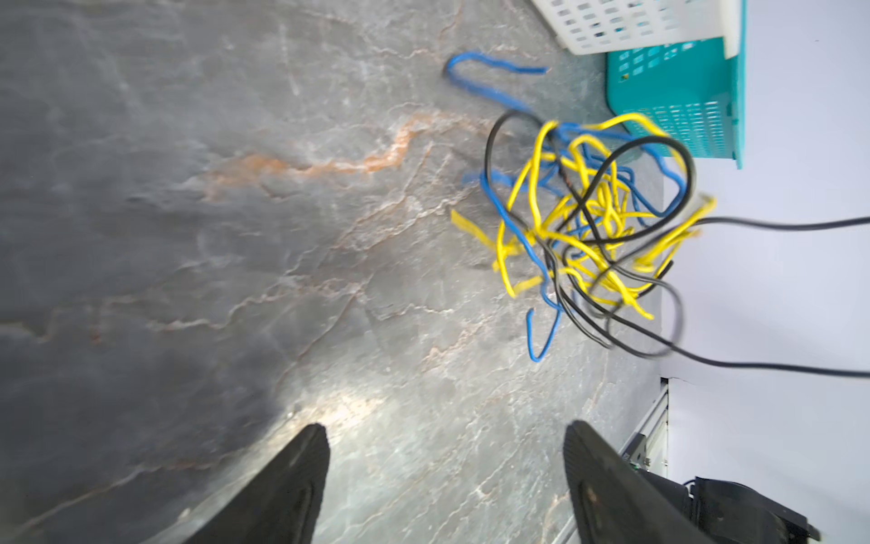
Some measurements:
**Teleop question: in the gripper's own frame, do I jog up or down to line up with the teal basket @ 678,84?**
To aim directly at the teal basket @ 678,84, the end effector must shift, in its own frame, up.

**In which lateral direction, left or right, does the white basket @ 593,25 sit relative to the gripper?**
For alignment with the white basket @ 593,25, the direction of travel is right.

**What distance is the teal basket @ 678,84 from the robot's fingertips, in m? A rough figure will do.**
The distance separating the teal basket @ 678,84 from the fingertips is 0.35 meters.

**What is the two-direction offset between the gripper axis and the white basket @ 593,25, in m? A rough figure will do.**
To line the gripper up with the white basket @ 593,25 in its own frame, it should move 0.11 meters right and 0.13 meters up.

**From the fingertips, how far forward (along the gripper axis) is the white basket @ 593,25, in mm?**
The approach depth from the fingertips to the white basket @ 593,25 is about 201 millimeters.

